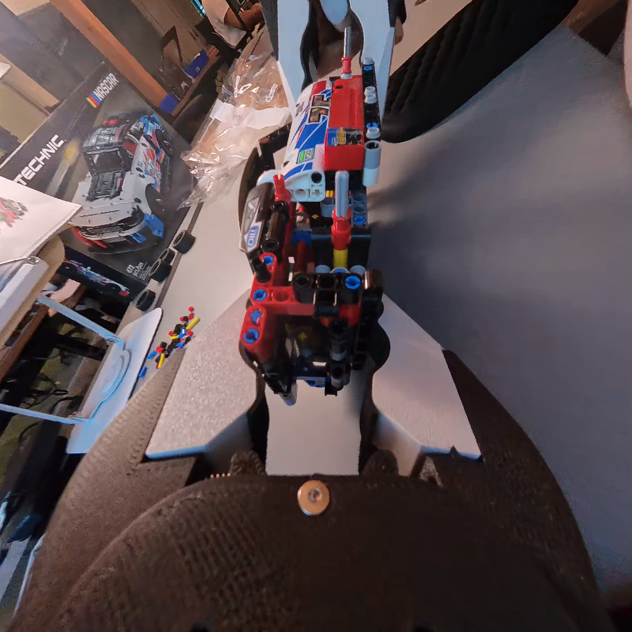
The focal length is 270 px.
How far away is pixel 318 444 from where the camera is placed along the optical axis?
0.178m

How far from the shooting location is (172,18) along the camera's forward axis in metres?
4.345

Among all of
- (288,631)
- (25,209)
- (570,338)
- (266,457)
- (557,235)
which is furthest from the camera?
(25,209)

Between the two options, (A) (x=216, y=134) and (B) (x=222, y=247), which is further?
(A) (x=216, y=134)

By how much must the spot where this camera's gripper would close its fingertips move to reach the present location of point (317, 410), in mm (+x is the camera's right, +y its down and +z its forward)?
(1, 82, 37)

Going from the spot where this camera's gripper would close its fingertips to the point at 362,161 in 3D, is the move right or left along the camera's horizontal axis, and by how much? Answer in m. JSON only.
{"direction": "right", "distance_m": 0.020}

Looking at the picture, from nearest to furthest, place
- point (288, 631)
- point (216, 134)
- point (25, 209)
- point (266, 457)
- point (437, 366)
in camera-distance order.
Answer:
point (288, 631) → point (437, 366) → point (266, 457) → point (25, 209) → point (216, 134)

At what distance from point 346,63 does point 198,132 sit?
3.252 feet

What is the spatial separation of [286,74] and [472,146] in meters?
0.160

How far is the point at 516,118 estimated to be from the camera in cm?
20.5

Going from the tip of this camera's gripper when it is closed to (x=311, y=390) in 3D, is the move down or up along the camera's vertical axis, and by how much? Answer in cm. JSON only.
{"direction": "down", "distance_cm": 7.1}

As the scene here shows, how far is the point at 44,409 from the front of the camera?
7.880 feet

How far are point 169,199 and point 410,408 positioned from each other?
0.732 meters

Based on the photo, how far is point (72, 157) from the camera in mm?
494

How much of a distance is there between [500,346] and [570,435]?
0.047 meters

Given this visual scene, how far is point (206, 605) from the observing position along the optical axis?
0.126 ft

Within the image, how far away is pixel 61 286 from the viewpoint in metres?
1.588

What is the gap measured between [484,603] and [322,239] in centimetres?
10.5

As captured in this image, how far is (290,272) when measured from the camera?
118 millimetres

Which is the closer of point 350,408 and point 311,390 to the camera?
point 350,408

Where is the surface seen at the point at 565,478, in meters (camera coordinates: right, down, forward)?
(0.102, 0.066, 0.108)

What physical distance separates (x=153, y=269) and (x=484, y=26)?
1.951ft

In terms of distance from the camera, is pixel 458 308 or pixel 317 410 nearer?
pixel 458 308

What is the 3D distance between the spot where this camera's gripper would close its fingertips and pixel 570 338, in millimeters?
127

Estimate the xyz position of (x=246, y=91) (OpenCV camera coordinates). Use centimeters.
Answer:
(-14.3, -46.1, 54.4)

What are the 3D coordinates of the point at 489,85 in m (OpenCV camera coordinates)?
(0.156, -0.208, 0.239)

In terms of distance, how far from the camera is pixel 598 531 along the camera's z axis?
0.098m
